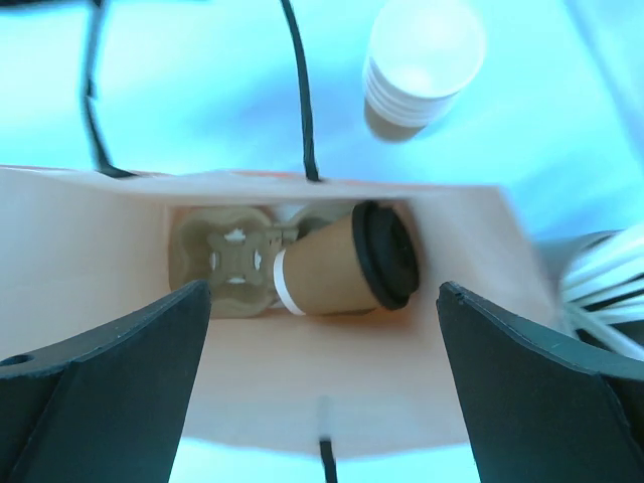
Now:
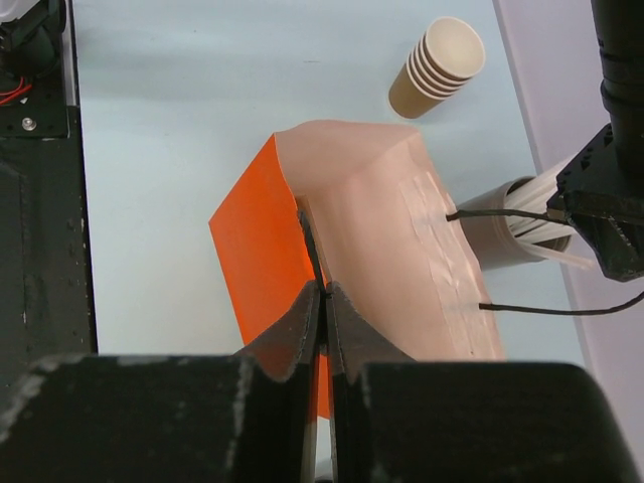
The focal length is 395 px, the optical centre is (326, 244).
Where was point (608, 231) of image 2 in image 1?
moved
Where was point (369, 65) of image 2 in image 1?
[328, 84]
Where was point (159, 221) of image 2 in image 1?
hidden
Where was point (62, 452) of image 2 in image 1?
on the gripper
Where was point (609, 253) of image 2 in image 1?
moved
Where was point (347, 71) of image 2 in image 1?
[299, 107]
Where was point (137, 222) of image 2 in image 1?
hidden
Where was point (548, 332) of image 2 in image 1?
out of view
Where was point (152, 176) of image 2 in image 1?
hidden
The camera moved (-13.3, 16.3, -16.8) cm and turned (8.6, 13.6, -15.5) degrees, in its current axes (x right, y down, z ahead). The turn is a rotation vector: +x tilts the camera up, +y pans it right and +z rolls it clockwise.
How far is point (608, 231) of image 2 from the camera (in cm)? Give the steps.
Same point in image 1: it moved, so can't triangulate
Estimated depth ≈ 22.0 cm
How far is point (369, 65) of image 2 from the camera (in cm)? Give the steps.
Same point in image 1: (328, 84)
Lens distortion: small
Without the rotation = (328, 84) rotated by (-8.6, -13.6, 15.5) degrees = (270, 141)
Shift in x = 270 − 369 = -99 px
Pixels from centre = 270 − 326 = -56 px
Depth = (focal length × move right − pixels from centre × move ahead) ÷ shift = (395 × (-13.3) − (-56) × (-16.8)) ÷ (-99) = (-5253.5 − 940.8) ÷ (-99) = -6194.3 ÷ (-99) = 62.6 cm
